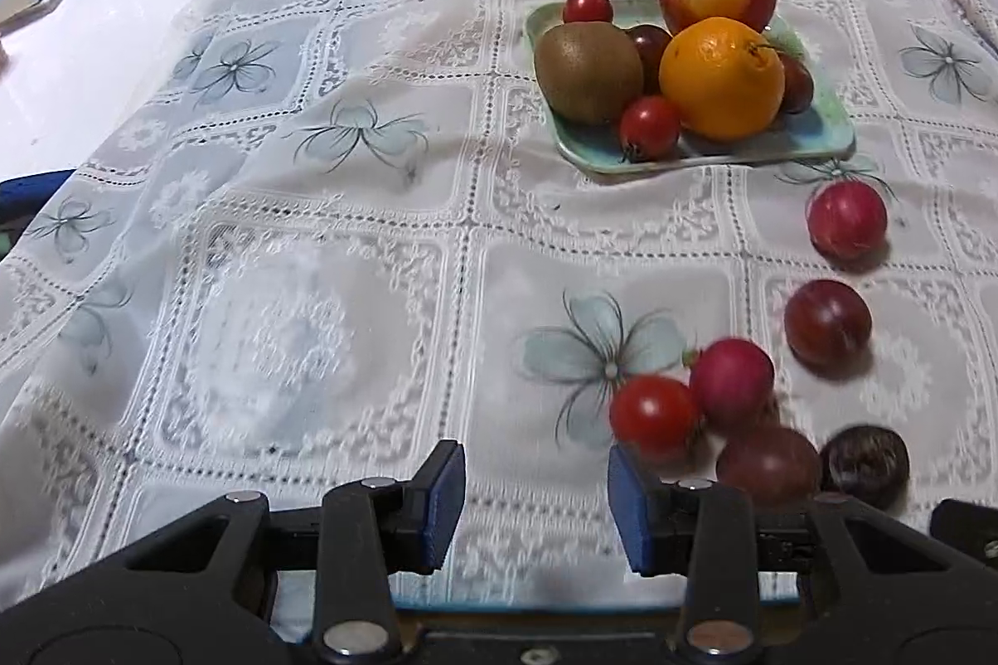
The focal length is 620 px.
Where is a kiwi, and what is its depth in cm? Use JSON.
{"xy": [587, 64], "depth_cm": 30.7}
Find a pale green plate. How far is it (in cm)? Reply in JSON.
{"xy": [822, 131], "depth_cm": 34.5}
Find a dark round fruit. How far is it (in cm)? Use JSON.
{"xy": [864, 460], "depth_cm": 21.7}
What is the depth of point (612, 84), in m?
0.31
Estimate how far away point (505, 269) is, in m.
0.27
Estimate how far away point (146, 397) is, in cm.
23.2
